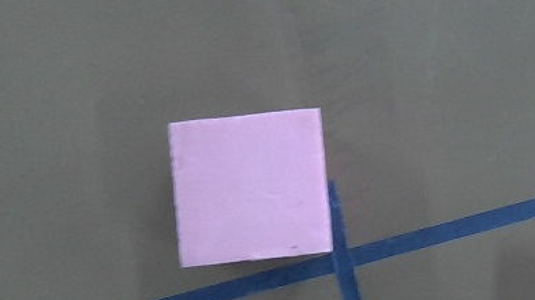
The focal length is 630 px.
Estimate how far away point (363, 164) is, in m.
0.324
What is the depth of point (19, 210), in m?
0.310
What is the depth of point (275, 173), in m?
0.262
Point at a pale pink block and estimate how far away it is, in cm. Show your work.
Position in the image: (251, 190)
Endpoints: (175, 194), (326, 179)
Span in pixels = √((326 - 175)² + (194 - 179)²) = 152 px
Physical span ≈ 6.2 cm
Distance from the camera = focal length × physical span / span in pixels = 630 × 6.2 / 152 = 25.7 cm
